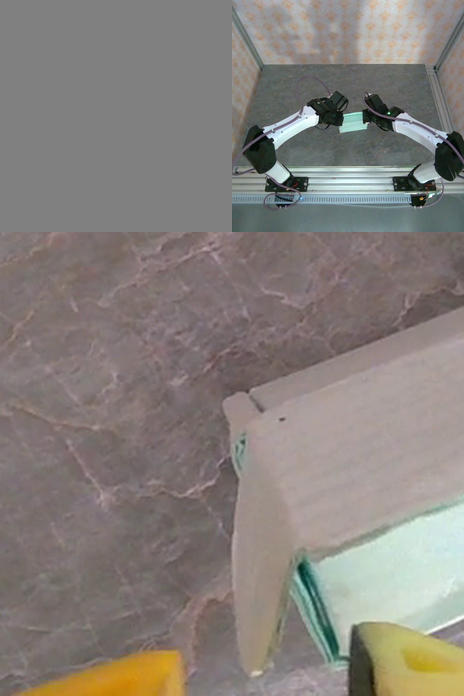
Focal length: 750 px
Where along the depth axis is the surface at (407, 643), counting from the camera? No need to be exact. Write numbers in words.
Eighty-eight millimetres
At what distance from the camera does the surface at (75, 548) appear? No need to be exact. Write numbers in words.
Two hundred twenty millimetres
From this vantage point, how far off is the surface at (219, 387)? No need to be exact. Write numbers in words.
Two hundred fourteen millimetres
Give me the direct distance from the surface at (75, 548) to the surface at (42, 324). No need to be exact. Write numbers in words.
Sixty-five millimetres
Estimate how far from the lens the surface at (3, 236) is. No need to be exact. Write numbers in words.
Two hundred six millimetres
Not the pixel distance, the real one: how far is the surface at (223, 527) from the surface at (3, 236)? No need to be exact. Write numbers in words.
One hundred four millimetres
